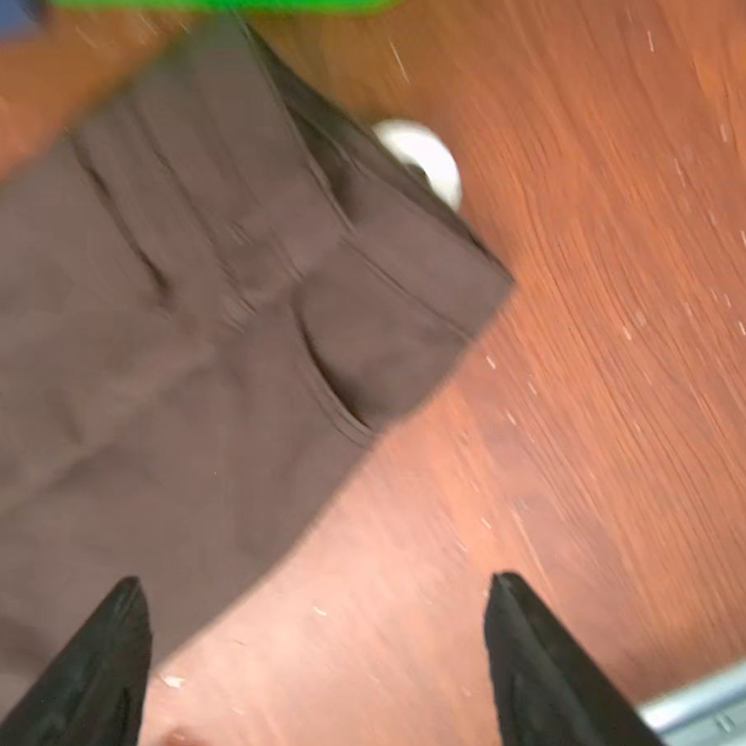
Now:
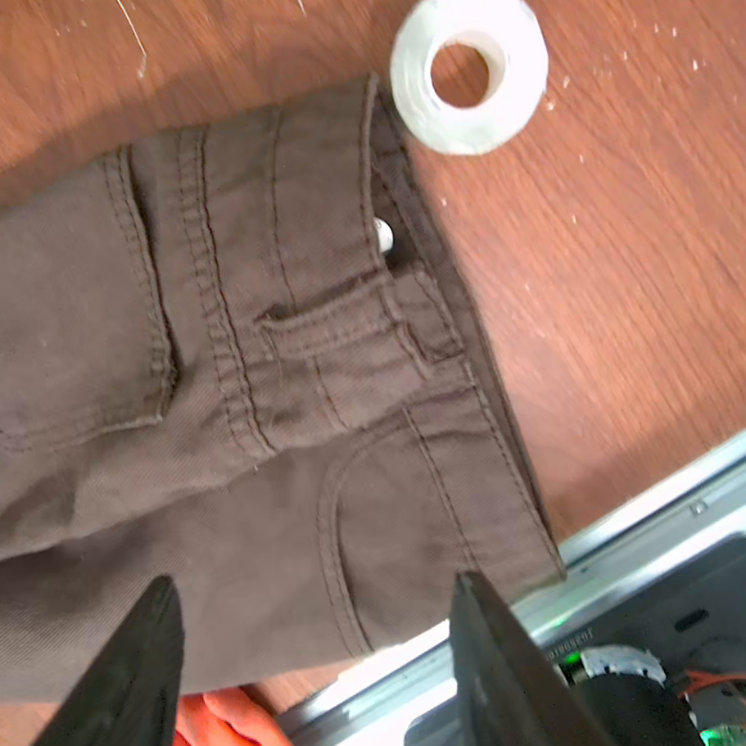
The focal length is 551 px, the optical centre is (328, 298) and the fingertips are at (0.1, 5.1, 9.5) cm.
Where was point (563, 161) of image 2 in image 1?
[633, 379]
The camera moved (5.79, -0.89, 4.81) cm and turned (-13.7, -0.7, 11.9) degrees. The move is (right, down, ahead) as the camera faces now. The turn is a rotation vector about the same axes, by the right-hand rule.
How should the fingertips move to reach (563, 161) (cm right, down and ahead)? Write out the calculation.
Match in image 1: (633, 379)
Lens distortion: small
Without the rotation = (633, 379) rotated by (13.7, 0.7, -11.9) degrees = (641, 181)
Shift in x = 641 − 563 = 78 px
Pixels from centre = 641 − 328 = 313 px
Depth = (focal length × move right − pixels from centre × move ahead) ÷ shift = (551 × 5.79 − 313 × 4.81) ÷ 78 = (3190.29 − 1505.53) ÷ 78 = 1684.76 ÷ 78 = 21.6 cm
Right of the camera ≈ 9.2 cm
Down from the camera ≈ -5.0 cm
Offset = (right, down, depth) − fingertips = (9.2, -5.0, 21.6) − (0.1, 5.1, 9.5) = (9.1, -10.1, 12.1) cm
Is that point where the fingertips would close? no
